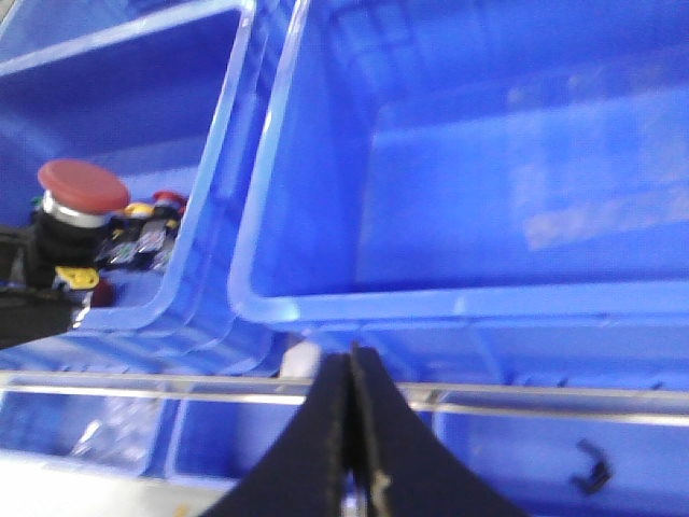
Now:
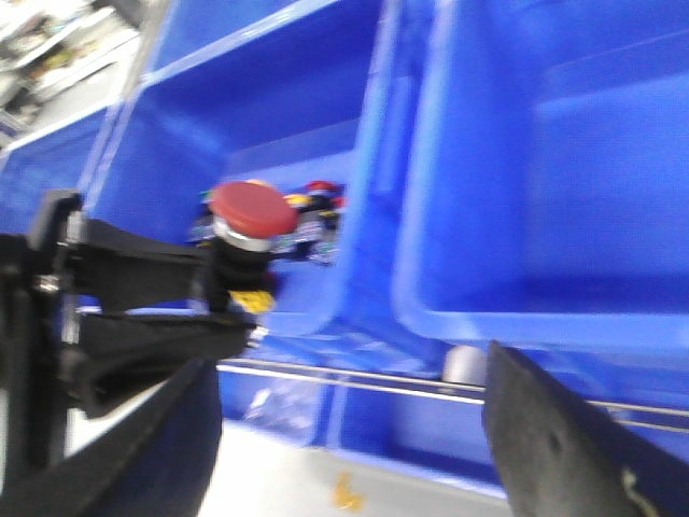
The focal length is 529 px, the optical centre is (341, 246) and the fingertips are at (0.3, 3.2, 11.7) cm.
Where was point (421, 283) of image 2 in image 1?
[255, 274]
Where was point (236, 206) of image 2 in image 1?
[64, 180]
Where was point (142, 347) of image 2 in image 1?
out of view
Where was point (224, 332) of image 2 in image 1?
[45, 306]
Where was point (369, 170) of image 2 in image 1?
[212, 173]
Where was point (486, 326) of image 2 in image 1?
[308, 307]
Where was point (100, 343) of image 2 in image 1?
out of view
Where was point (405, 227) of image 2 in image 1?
[243, 223]
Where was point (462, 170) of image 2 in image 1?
[300, 178]
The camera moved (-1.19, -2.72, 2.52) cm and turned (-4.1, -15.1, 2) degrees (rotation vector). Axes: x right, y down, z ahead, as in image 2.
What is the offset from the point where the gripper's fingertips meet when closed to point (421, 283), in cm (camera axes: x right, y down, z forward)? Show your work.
Same point in image 1: (255, 274)
Lens distortion: small
Corrected for the turn = (255, 274) rotated by (4.1, 15.1, -2) degrees = (396, 236)
Parallax in y = 236 - 283 = -47 px
Pixels from centre = 236 - 246 = -10 px
Depth = (focal length * move down - pixels from centre * move ahead) / parallax = (529 * (-2.72) - (-10) * 2.52) / (-47) = (-1438.88 - (-25.2)) / (-47) = -1413.68 / (-47) = 30.1 cm
Right of the camera = (x - centre x) * depth / focal length = (421 - 341) * 30.1 / 529 = 4.6 cm
Down from the camera = (y - centre y) * depth / focal length = (283 - 246) * 30.1 / 529 = 2.1 cm
From the fingertips = (right, down, depth) - fingertips = (4.6, 2.1, 30.1) - (0.3, 3.2, 11.7) = (4.3, -1.1, 18.4) cm
Is that point where the fingertips would close? no
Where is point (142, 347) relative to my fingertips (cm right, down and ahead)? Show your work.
Same point in image 1: out of view, so can't triangulate
Depth by eye: about 22.7 cm
Right of the camera = (x - centre x) * depth / focal length = (142 - 341) * 22.7 / 529 = -8.5 cm
Down from the camera = (y - centre y) * depth / focal length = (347 - 246) * 22.7 / 529 = 4.3 cm
From the fingertips = (right, down, depth) - fingertips = (-8.5, 4.3, 22.7) - (0.3, 3.2, 11.7) = (-8.8, 1.1, 11.0) cm
Is that point where the fingertips would close? no
